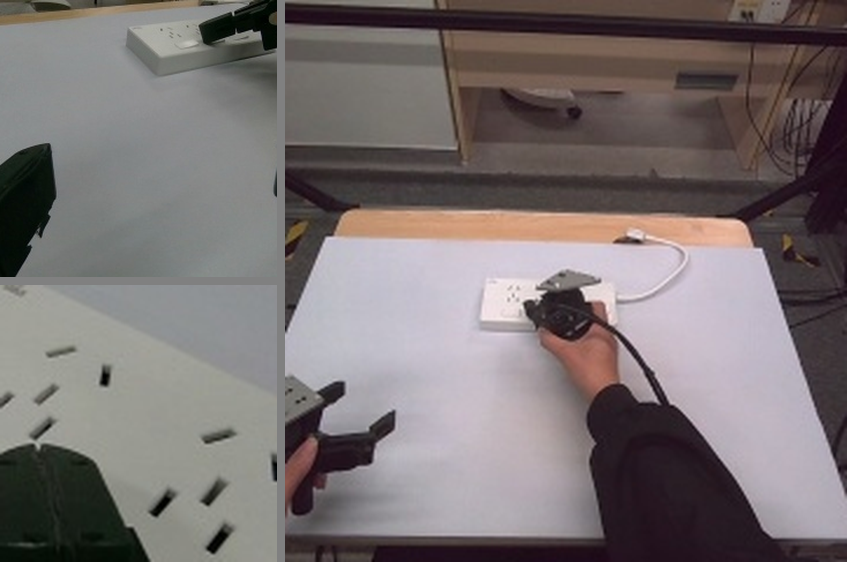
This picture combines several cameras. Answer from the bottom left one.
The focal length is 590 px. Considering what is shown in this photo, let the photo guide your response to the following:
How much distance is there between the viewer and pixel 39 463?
0.316 ft

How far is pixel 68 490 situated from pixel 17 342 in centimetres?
7.2

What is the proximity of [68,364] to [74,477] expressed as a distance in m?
0.06

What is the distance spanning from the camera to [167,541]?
0.377ft

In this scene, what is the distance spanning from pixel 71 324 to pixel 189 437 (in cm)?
4.7

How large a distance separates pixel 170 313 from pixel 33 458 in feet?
0.39

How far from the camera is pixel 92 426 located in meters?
0.13

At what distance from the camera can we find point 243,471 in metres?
0.13

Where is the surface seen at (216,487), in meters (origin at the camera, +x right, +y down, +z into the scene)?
(0.015, 0.014, 0.129)

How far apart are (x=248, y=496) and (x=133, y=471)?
0.076ft

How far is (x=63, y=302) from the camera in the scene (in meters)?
0.16

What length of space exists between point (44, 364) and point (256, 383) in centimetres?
7.1

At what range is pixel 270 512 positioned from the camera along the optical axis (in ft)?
0.41

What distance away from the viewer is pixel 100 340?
0.15m

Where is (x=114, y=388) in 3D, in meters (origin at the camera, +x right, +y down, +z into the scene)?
(-0.006, -0.008, 0.142)

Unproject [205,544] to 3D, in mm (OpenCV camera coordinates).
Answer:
(12, 23, 116)

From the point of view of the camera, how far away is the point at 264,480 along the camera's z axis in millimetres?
129

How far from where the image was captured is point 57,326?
15.6 cm
